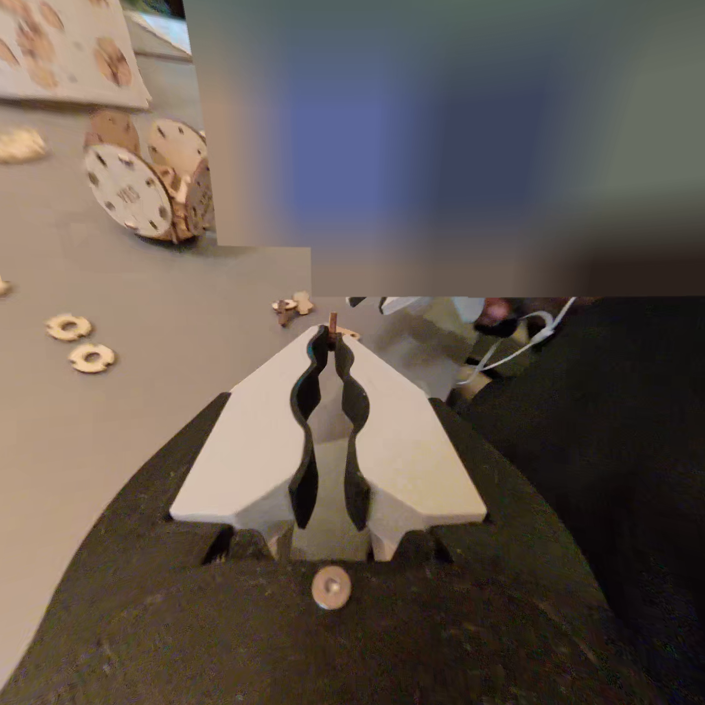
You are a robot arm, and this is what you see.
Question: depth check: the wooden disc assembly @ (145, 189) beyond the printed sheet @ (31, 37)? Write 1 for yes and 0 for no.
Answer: 0

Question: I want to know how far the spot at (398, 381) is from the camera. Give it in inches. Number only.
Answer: 4.0

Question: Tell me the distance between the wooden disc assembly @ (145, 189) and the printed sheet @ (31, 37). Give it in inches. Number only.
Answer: 8.7

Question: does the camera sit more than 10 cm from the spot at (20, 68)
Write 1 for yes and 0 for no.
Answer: 1

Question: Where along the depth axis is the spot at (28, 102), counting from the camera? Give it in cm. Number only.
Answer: 28.4

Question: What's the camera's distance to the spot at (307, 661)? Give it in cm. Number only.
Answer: 4.1

